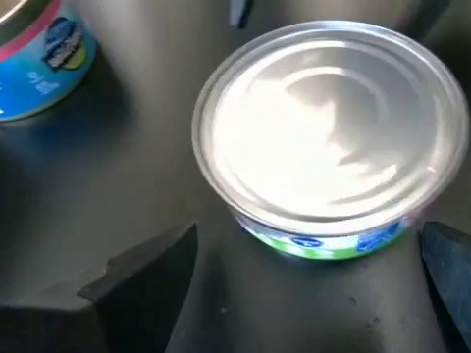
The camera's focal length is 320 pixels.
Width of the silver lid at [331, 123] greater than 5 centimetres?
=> Yep
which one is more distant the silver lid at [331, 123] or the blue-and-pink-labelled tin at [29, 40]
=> The blue-and-pink-labelled tin
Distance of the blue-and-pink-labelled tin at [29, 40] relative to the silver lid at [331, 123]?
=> 14.5 centimetres
